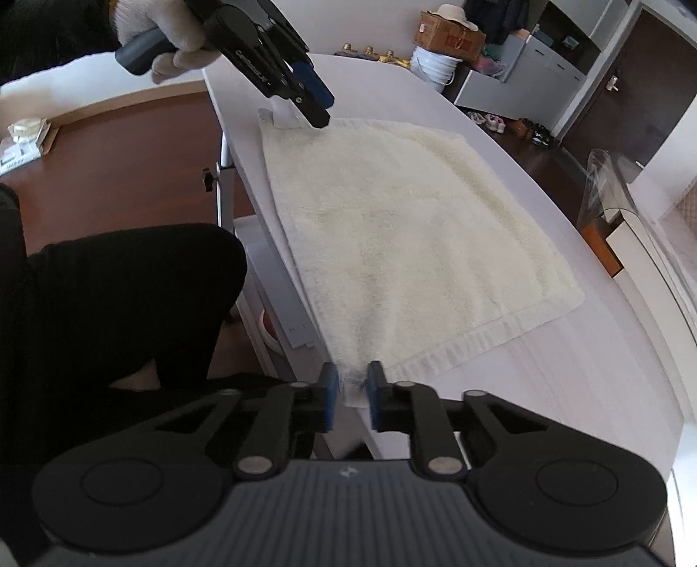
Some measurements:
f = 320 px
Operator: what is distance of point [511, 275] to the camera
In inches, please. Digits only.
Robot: 9.8
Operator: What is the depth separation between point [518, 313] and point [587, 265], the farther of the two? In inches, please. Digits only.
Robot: 3.3
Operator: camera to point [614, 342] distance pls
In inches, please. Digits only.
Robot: 10.0
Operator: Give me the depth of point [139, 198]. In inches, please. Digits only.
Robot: 38.4
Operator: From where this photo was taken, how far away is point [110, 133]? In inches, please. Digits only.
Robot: 44.4
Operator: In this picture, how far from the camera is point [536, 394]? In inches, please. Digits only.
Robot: 7.6
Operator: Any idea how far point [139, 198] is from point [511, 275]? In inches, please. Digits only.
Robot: 47.9
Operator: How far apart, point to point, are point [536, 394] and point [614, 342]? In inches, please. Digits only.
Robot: 6.3
